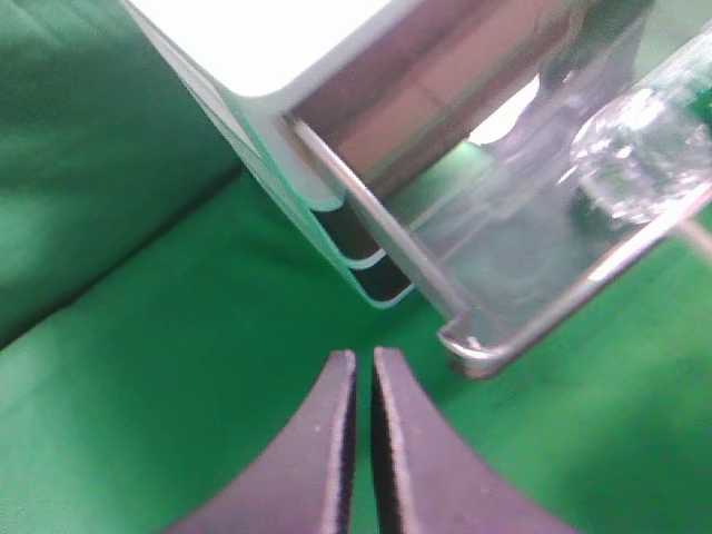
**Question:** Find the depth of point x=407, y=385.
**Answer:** Point x=407, y=385 sits about 9.9 cm away.

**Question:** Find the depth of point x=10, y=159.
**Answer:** Point x=10, y=159 sits about 45.7 cm away.

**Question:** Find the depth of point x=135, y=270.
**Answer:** Point x=135, y=270 sits about 58.1 cm away.

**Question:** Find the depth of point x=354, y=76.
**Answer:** Point x=354, y=76 sits about 30.1 cm away.

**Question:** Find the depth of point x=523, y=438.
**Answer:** Point x=523, y=438 sits about 42.5 cm away.

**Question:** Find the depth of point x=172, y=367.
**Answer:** Point x=172, y=367 sits about 52.3 cm away.

